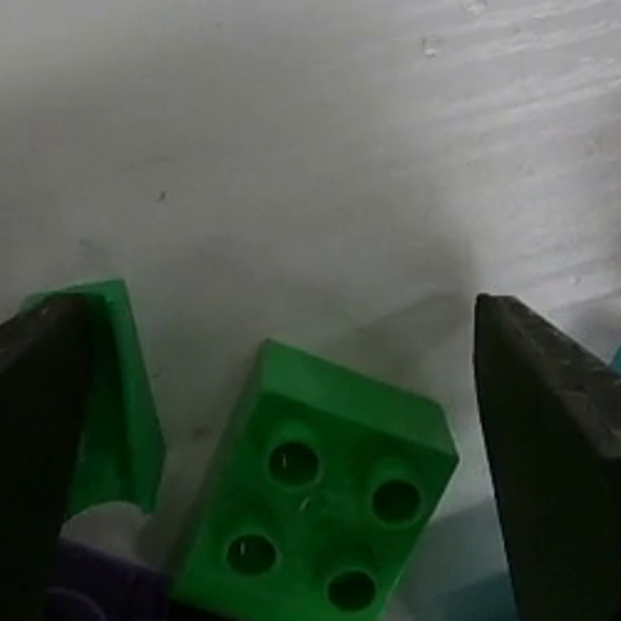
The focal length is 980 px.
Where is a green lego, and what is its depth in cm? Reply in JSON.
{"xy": [331, 470], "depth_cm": 14.3}
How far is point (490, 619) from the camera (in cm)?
17.1
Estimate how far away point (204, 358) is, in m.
0.16
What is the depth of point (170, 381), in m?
0.16
